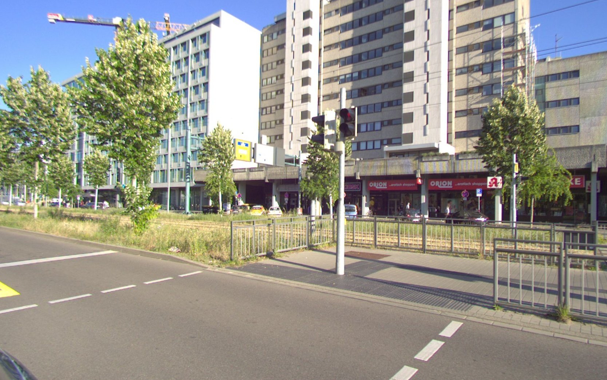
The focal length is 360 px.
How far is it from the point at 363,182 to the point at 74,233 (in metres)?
33.7

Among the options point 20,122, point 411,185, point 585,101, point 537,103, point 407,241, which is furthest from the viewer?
point 585,101

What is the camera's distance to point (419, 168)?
3753 cm

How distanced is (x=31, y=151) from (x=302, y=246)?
54.0ft

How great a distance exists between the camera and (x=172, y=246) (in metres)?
9.56

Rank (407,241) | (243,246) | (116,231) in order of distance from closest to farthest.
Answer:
(243,246), (116,231), (407,241)

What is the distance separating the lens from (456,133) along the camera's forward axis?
48180mm

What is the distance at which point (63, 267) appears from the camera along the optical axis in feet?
25.9

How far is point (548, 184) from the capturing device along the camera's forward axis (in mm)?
25816

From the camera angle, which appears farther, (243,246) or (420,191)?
(420,191)

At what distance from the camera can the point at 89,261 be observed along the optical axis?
892 cm

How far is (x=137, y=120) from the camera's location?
12475 mm

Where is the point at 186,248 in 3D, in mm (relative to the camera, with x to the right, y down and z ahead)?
(-3087, 1501, 9590)

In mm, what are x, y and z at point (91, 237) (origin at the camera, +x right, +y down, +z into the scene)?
(-7226, 1593, 12483)

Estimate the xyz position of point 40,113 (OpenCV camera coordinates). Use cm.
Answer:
(-1311, -370, 1836)

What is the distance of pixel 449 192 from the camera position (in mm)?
42353

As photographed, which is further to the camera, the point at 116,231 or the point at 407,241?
the point at 407,241

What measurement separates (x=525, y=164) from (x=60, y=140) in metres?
23.2

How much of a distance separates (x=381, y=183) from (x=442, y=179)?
7702mm

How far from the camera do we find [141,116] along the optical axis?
1207 centimetres

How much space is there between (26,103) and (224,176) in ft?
43.3

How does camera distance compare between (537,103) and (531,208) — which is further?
(531,208)

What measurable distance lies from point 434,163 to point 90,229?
31228 mm
